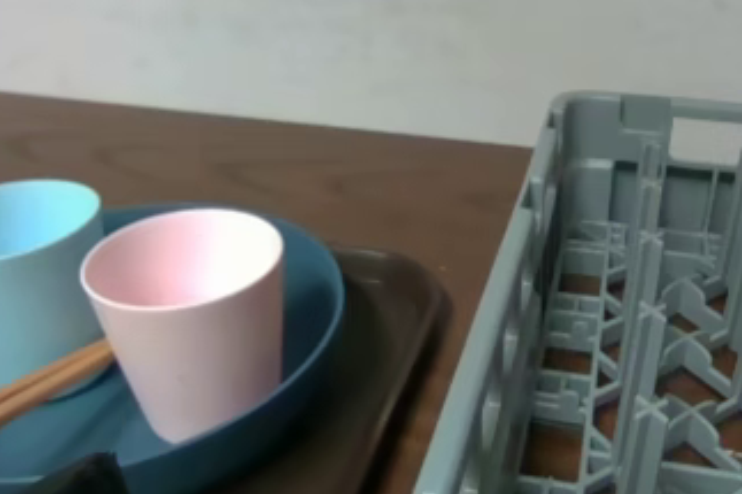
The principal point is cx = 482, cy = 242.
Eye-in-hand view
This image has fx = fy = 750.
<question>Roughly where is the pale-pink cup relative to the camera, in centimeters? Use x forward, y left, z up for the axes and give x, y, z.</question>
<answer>(32.4, 13.0, -1.3)</answer>
